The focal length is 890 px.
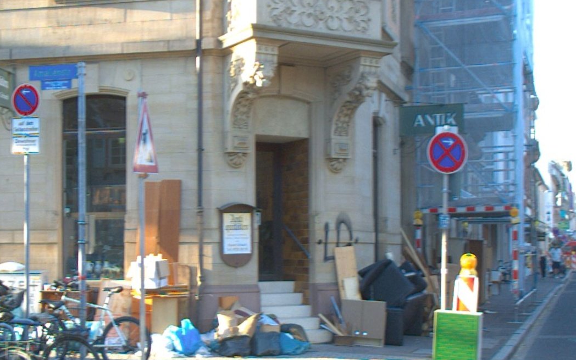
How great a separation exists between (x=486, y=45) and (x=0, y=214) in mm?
11144

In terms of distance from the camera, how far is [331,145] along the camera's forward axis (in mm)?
15025

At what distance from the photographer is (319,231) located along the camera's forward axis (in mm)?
14914

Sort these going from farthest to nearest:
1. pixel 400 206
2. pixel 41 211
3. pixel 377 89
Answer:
pixel 400 206 > pixel 377 89 > pixel 41 211

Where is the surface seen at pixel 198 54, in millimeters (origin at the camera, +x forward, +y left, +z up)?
(14058, 1415, 1885)

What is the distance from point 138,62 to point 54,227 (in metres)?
2.90

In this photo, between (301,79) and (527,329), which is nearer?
(301,79)

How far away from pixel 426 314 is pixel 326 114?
14.9 ft

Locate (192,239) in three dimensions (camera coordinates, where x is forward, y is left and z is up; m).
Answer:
(13.90, 1.50, -0.89)

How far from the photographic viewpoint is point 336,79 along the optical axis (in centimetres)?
1491

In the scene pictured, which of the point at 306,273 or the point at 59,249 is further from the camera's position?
the point at 306,273

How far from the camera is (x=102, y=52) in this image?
14143 mm

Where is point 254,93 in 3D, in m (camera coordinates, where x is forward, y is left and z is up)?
(13.75, 0.52, 1.26)

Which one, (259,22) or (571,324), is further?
(571,324)

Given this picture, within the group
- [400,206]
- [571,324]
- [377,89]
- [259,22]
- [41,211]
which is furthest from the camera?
[571,324]

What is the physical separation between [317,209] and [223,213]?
71.7 inches

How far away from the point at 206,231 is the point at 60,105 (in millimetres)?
3185

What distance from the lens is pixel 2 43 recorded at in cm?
1454

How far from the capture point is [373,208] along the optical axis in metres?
16.5

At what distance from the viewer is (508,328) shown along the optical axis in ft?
58.8

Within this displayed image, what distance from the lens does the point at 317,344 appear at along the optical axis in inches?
560

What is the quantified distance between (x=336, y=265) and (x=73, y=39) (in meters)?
5.62

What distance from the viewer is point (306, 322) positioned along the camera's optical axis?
14.5 meters
